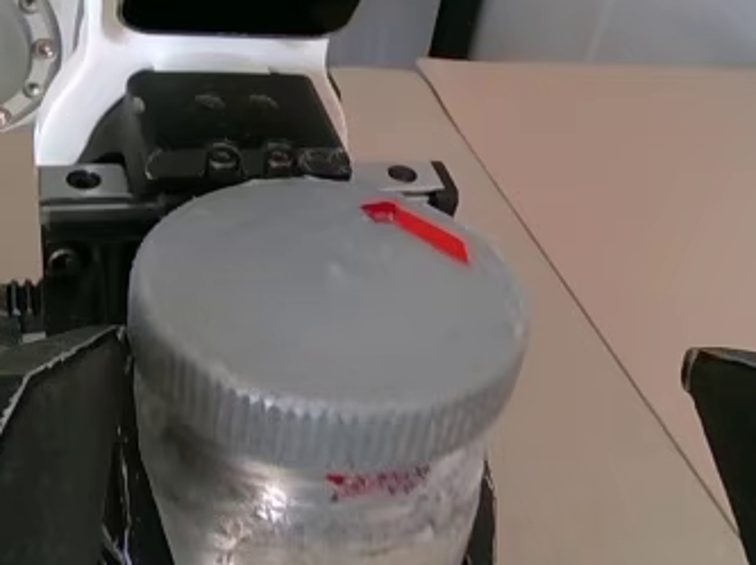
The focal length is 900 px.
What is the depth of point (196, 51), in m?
0.16
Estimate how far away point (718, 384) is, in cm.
9.6
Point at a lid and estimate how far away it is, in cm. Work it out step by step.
Position in the image: (325, 323)
Edge pixels: (130, 325), (525, 325)
Apparent size = 525 − 130 = 395 px
True size ≈ 4.6 cm
Distance from the camera = focal length × true size ÷ apparent size = 900 × 4.6 ÷ 395 = 10.5 cm
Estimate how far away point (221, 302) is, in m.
0.10
